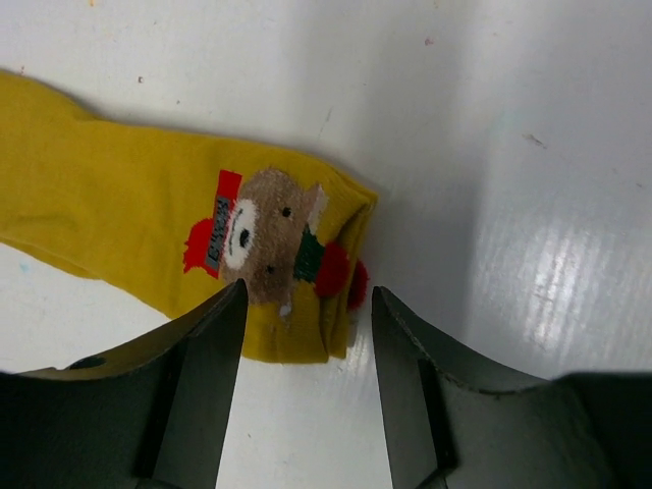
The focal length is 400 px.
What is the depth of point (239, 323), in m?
0.14
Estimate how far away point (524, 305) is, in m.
0.14
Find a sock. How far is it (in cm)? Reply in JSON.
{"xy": [168, 216], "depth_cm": 17.0}
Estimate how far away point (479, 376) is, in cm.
7.1
